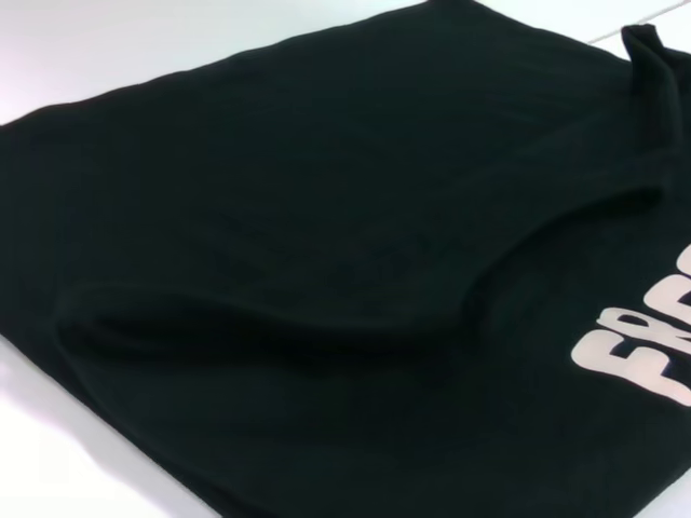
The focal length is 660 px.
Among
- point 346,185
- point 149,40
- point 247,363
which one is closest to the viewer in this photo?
point 247,363

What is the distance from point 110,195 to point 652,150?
344 mm

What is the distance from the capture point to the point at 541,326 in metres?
0.309

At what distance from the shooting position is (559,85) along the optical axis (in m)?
0.514

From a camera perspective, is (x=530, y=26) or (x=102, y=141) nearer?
(x=102, y=141)

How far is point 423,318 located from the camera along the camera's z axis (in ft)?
0.985

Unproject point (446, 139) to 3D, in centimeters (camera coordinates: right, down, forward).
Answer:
(7.3, -8.4, 44.7)

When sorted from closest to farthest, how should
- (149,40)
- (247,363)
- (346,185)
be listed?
(247,363) < (346,185) < (149,40)

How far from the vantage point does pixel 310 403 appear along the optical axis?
0.271 meters

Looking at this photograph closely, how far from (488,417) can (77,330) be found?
0.584ft

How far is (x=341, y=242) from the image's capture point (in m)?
0.355

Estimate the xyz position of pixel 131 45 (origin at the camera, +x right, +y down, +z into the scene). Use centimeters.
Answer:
(-17.2, -18.1, 55.2)

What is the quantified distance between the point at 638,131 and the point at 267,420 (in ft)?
1.129

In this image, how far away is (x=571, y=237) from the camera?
36.3cm

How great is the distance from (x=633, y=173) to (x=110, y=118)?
0.346 meters

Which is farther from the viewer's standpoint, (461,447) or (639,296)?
(639,296)

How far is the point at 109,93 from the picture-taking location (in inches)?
19.06

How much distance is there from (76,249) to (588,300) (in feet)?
0.859

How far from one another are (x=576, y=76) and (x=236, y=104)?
270 mm

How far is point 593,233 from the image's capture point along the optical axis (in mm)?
367

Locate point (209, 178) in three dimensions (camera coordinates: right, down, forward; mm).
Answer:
(-78, -52, 402)

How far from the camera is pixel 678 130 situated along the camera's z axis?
44.9cm

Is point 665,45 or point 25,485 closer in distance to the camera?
point 25,485
